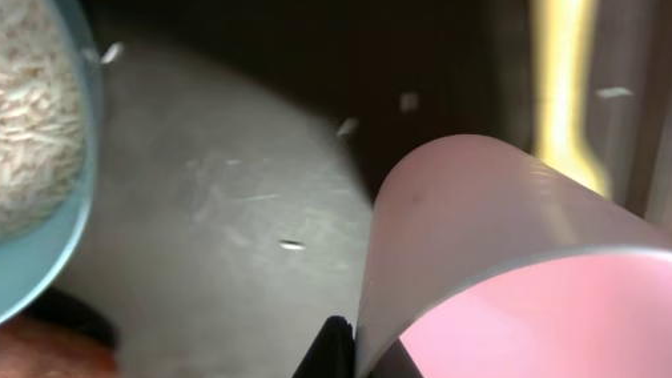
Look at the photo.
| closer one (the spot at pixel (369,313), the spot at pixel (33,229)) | the spot at pixel (369,313) |
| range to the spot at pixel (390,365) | 6.9 centimeters |
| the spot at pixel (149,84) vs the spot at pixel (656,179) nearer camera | the spot at pixel (149,84) |
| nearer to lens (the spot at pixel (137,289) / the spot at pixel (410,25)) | the spot at pixel (410,25) |
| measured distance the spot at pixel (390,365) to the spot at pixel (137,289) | 12.0 centimeters |
